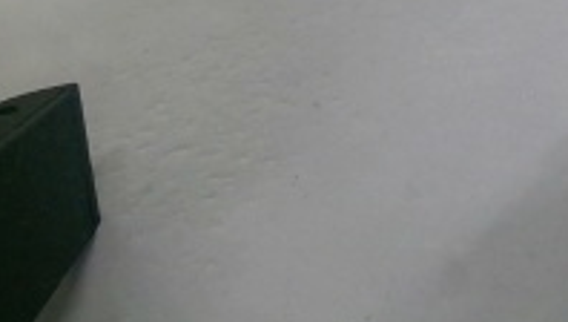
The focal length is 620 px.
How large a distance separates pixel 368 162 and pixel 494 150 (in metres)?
0.021

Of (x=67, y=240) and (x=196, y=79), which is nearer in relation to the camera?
(x=67, y=240)

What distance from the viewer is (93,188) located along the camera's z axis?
99mm

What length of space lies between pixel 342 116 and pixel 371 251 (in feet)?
0.077

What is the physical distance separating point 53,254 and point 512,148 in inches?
2.77

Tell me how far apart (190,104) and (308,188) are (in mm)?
25

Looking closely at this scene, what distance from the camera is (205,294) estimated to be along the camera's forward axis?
0.315ft

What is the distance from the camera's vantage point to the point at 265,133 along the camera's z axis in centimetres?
10.5

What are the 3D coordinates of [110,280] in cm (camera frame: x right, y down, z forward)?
(-2.6, 1.8, 9.8)

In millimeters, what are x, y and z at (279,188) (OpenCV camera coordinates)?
(0, 4, 101)

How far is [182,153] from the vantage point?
105 mm

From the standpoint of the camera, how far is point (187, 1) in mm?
115

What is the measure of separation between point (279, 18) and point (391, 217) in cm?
4.2

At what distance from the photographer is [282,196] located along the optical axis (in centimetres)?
10.0

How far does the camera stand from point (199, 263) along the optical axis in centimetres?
9.8

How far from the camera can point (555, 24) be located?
0.109 meters

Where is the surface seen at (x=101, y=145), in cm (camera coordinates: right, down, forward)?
(-3.0, -0.3, 10.7)

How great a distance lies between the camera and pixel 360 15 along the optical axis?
0.367 ft
